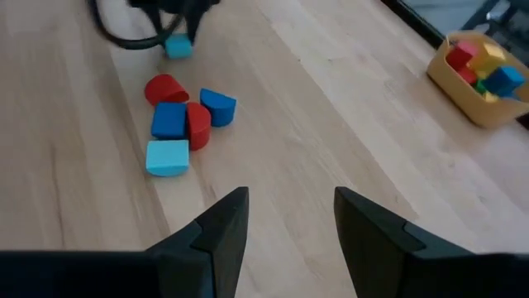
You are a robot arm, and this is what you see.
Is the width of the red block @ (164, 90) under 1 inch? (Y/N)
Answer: N.
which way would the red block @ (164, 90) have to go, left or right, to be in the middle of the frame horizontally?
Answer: right
